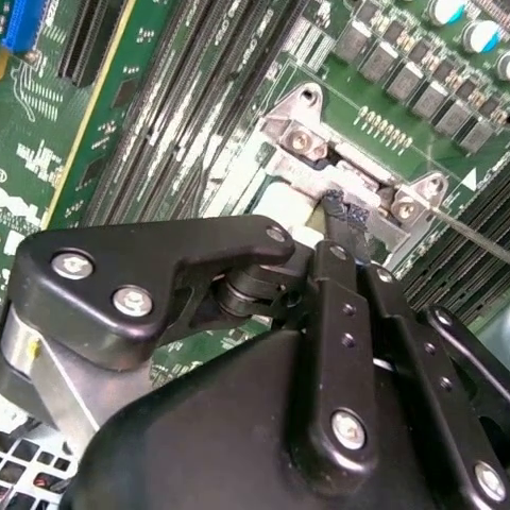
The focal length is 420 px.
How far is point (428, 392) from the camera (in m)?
0.08
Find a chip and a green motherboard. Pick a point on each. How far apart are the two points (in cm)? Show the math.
Chip: pixel (384, 55), depth ≈ 12.7 cm
Green motherboard: pixel (124, 114), depth ≈ 13.7 cm
Gap in the image plane ≈ 8.4 cm
Depth gap = 13.7 − 12.7 = 1.0 cm
Straight-line distance = √(gap in the image plane² + depth gap²) = √(8.4² + 1.0²) = 8.5 cm
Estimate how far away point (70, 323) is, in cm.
6.5
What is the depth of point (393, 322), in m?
0.10
